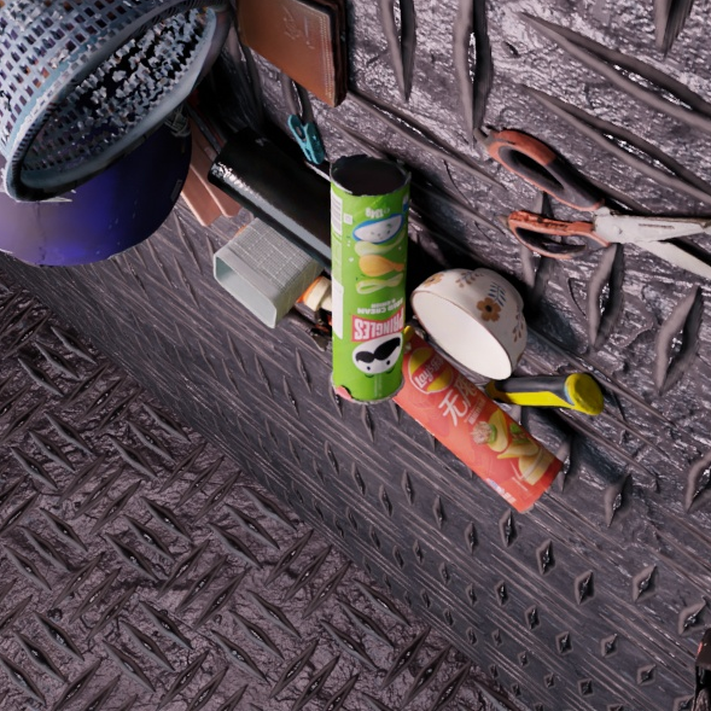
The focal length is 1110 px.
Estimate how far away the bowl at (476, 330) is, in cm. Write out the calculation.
Edges: (411, 306), (524, 306)
Actual size across the view ≈ 10.1 cm
Size in pixels = 524 − 411 = 113 px
Distance = focal length × actual size ÷ size in pixels = 1110 × 10.1 ÷ 113 = 99.2 cm
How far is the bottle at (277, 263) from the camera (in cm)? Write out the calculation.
Edges: (232, 237), (329, 309)
Actual size across the view ≈ 14.4 cm
Size in pixels = √((329 − 232)² + (309 − 237)²) = 121 px
Distance = focal length × actual size ÷ size in pixels = 1110 × 14.4 ÷ 121 = 132.1 cm
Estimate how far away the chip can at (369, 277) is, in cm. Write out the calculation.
Edges: (369, 156), (369, 402)
Actual size across the view ≈ 22.2 cm
Size in pixels = 402 − 156 = 246 px
Distance = focal length × actual size ÷ size in pixels = 1110 × 22.2 ÷ 246 = 100.2 cm
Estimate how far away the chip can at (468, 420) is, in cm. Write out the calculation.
Edges: (402, 364), (546, 491)
Actual size across the view ≈ 19.6 cm
Size in pixels = √((546 − 402)² + (491 − 364)²) = 192 px
Distance = focal length × actual size ÷ size in pixels = 1110 × 19.6 ÷ 192 = 113.3 cm
